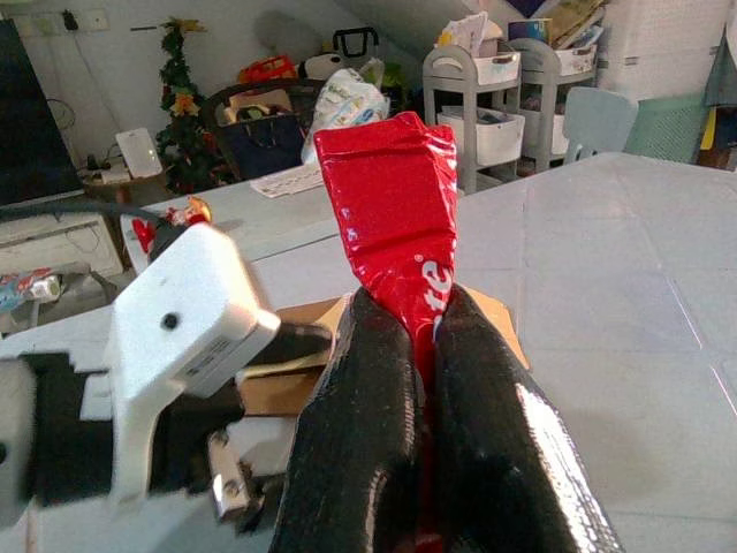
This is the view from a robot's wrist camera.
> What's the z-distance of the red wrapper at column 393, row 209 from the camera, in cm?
Depth: 9.1 centimeters.
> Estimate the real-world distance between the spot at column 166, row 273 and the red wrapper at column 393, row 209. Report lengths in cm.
Close to 8.8 centimeters.
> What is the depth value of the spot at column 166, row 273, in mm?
That's 145 millimeters.
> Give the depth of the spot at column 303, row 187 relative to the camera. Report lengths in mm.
Looks like 1410 millimeters.
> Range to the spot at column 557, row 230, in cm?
The spot at column 557, row 230 sits about 45.3 centimeters away.
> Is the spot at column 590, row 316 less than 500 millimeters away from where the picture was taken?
Yes
